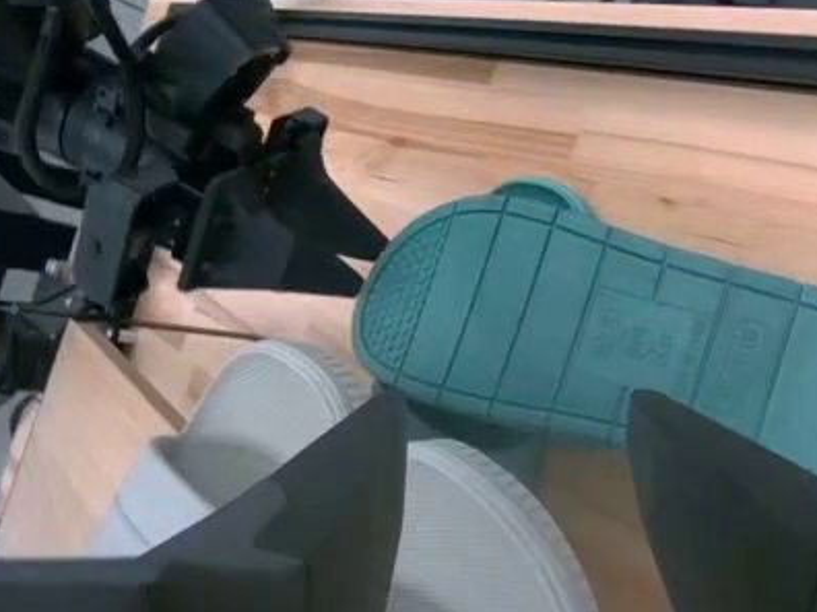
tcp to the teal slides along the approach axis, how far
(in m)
0.153 m
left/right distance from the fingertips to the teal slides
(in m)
0.068 m right
